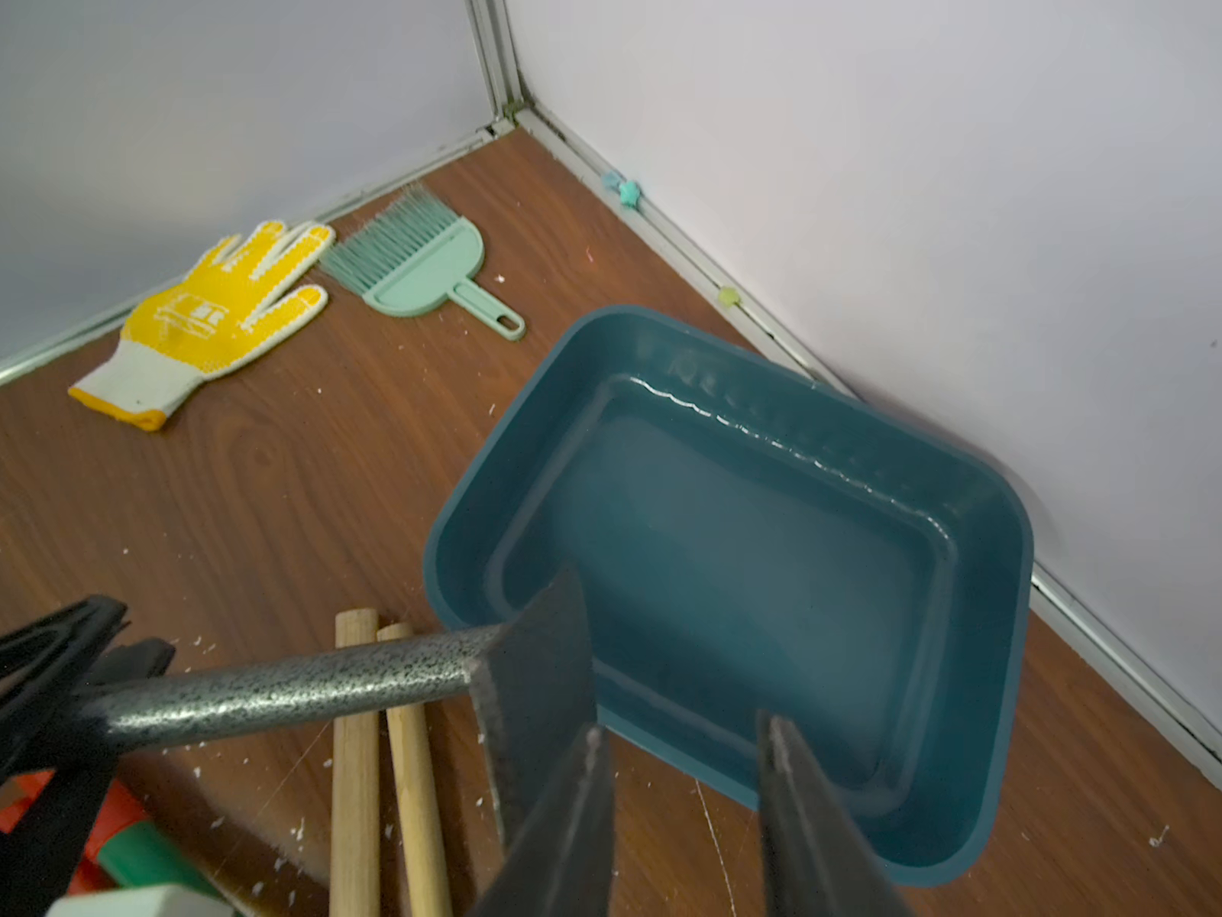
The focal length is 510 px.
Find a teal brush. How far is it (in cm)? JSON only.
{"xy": [409, 262], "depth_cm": 48.8}
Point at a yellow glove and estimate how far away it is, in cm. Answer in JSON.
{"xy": [211, 322], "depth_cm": 44.5}
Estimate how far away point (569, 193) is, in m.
0.56
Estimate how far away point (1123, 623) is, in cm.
37.1
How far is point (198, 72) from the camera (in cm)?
41.9
